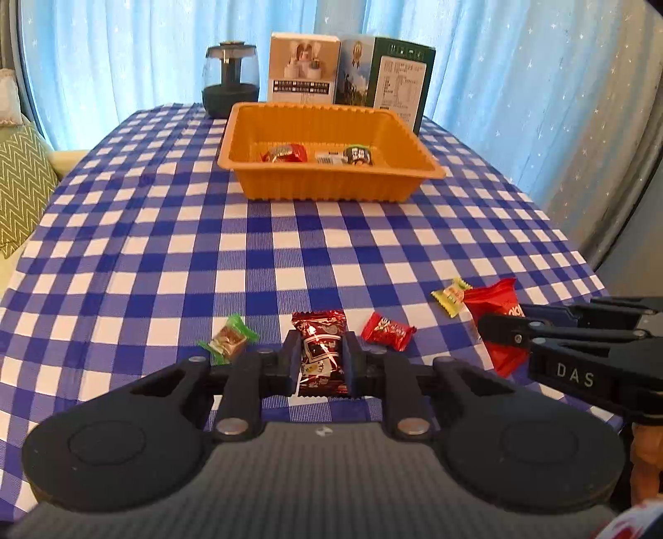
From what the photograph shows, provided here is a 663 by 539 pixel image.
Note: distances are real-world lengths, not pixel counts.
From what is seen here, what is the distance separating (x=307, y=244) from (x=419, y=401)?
0.267m

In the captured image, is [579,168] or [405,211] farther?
[579,168]

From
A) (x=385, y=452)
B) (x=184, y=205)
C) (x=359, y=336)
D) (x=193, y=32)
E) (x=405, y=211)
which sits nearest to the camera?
(x=385, y=452)

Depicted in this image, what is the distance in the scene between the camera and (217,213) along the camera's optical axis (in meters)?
0.348

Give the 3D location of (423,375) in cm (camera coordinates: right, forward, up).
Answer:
(3.2, 8.9, -3.6)

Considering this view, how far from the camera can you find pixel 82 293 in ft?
0.780

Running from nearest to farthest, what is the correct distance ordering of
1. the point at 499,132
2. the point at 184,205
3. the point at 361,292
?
the point at 361,292
the point at 184,205
the point at 499,132

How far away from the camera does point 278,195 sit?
370 mm

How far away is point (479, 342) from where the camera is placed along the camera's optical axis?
0.837 ft

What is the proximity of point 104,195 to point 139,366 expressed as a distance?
28.8cm

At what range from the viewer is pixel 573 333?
0.355ft

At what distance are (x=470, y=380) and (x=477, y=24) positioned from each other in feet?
3.258

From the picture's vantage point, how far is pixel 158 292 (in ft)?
0.842

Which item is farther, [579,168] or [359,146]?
[579,168]

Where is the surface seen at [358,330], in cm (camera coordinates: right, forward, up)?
(3.0, 25.5, -5.7)

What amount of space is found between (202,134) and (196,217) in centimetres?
27.0

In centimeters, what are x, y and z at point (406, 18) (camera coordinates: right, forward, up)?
(22.2, 60.7, 64.8)

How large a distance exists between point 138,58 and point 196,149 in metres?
0.673

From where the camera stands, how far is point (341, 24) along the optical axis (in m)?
0.604

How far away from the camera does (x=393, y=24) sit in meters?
0.649

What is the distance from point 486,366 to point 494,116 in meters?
0.879

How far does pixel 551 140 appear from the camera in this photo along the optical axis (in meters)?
0.802

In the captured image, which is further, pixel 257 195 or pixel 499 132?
pixel 499 132
